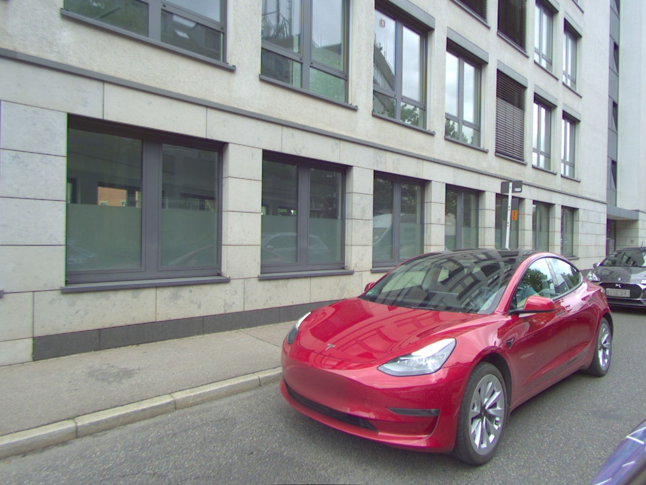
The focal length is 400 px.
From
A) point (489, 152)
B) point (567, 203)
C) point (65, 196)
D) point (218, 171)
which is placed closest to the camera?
point (65, 196)

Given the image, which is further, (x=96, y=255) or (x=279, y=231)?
(x=279, y=231)

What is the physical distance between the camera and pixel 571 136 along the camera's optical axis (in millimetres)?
17085

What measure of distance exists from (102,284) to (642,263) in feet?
36.6

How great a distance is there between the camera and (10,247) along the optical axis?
4.33 metres

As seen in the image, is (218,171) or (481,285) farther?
(218,171)

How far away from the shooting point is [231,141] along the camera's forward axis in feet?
19.9

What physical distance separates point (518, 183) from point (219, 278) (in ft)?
29.4

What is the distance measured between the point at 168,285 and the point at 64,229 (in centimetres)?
141

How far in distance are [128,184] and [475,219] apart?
1016cm

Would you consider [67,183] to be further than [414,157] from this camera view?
No

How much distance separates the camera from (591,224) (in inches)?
688

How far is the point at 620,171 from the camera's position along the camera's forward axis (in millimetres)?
24624

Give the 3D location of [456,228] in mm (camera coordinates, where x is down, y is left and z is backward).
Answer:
(-350, -3556, -10772)

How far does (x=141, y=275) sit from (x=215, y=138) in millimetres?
2154

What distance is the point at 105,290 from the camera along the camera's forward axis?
4.95 m

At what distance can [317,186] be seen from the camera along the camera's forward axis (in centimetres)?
1203

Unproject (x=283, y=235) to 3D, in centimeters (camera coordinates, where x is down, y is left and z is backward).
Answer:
(-11, 70, -705)

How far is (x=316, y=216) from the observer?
24.6 ft

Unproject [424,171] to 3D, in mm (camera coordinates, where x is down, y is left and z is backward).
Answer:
(-1597, -2380, -9365)

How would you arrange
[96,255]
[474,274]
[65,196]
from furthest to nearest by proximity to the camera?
[474,274] → [96,255] → [65,196]

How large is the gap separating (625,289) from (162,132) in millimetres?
9861

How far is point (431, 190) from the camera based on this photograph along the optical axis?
31.8 feet
